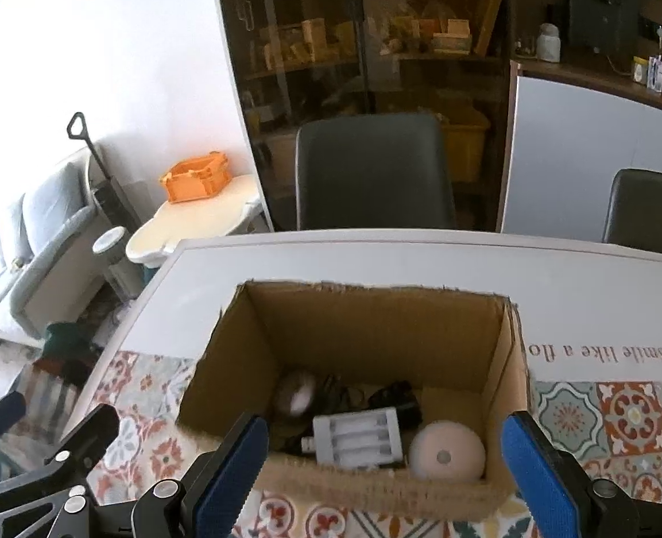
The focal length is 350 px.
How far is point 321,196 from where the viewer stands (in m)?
0.91

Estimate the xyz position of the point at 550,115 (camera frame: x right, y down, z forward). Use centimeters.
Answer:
(55.9, -44.2, 75.5)

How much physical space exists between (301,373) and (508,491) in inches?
10.01

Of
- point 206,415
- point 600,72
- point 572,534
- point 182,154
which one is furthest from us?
point 182,154

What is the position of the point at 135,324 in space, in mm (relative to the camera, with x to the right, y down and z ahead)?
(-348, 83, 551)

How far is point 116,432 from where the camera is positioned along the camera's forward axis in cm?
13.6

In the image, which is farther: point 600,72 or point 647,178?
point 600,72

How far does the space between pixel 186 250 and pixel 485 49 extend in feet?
3.10

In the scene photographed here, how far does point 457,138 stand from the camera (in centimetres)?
105.3

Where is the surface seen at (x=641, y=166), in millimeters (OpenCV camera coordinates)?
(882, -354, 714)

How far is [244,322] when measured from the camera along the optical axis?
0.32m

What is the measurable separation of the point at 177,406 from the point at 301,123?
1.00 m

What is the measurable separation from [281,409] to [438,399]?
0.540 ft

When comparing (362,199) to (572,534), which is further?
(362,199)

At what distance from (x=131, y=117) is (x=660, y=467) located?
7.276ft

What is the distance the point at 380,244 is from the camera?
583 millimetres

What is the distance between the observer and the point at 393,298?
27.8 centimetres

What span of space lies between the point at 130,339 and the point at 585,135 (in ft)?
3.80

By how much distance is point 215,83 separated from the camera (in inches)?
54.22

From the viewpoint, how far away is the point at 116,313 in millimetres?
1817

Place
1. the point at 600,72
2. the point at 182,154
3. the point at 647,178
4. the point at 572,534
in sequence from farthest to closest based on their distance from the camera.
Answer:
the point at 182,154 → the point at 600,72 → the point at 647,178 → the point at 572,534

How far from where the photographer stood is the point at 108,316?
5.957 ft
